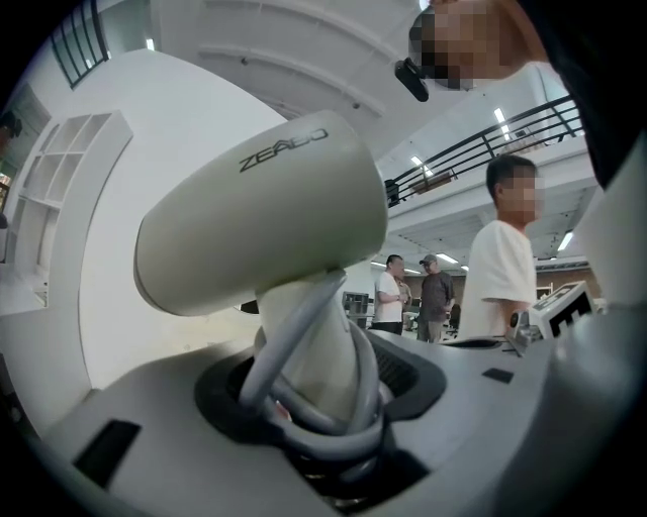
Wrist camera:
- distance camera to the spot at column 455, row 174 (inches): 80.3
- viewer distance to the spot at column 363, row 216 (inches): 2.7
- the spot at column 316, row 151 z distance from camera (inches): 2.4
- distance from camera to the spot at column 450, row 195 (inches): 72.2
